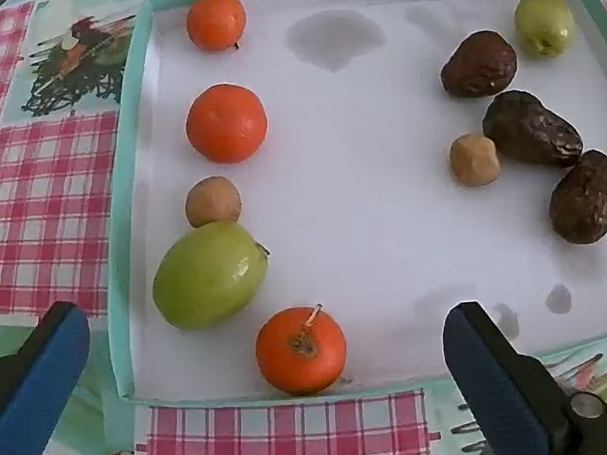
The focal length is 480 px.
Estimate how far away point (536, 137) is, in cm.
20.0
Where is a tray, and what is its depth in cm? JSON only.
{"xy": [366, 226], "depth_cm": 22.1}
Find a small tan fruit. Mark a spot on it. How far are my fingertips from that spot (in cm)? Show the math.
Where the fingertips would meet: pixel (266, 308), depth ≈ 12.9 cm
Small tan fruit: pixel (215, 198), depth ≈ 21.6 cm
Ahead = object depth − fingertip depth = 21.6 − 12.9 = 8.7 cm
Right of the fingertips ≈ -2.2 cm
Down from the fingertips ≈ -2.7 cm
Total distance = √(ahead² + right² + down²) = √(8.7² + (-2.2)² + (-2.7)²) = 9.4 cm
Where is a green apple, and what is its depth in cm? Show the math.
Position in the image: (211, 272)
Edge pixels: (166, 318), (249, 234)
Apparent size = √((249 − 166)² + (318 − 234)²) = 118 px
Physical size ≈ 4.9 cm
Distance from the camera = focal length × physical size / apparent size = 480 × 4.9 / 118 = 19.9 cm
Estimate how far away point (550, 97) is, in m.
0.240
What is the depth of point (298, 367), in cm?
16.8
